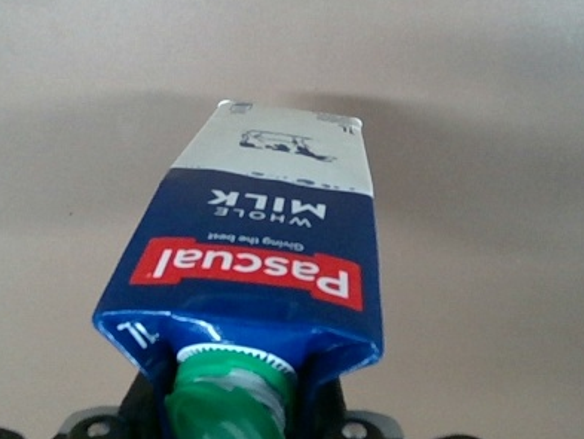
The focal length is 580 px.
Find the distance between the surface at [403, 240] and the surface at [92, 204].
Approximately 25 centimetres
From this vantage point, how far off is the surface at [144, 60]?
Approximately 41 centimetres
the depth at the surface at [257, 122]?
Approximately 24 centimetres
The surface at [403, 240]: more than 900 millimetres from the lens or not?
Nope
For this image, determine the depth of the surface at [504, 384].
Approximately 50 centimetres
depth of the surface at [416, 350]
Approximately 49 centimetres
